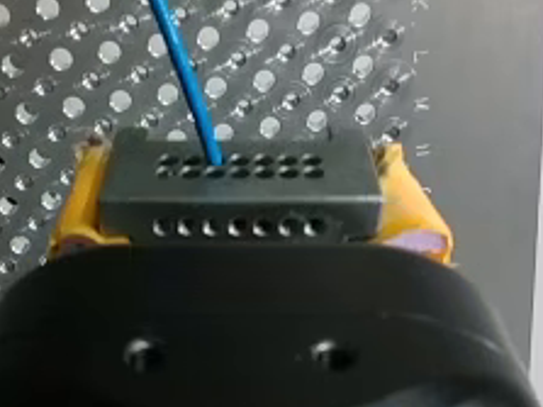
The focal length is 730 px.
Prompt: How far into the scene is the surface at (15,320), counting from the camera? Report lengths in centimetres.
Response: 7.4 cm

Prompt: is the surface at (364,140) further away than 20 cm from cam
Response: Nope

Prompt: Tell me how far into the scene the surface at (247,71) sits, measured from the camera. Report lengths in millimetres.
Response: 300 mm

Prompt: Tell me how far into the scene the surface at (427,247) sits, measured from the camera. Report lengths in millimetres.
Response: 116 mm

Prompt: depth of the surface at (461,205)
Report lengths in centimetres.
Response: 33.1 cm

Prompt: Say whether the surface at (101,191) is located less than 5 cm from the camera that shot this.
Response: Nope

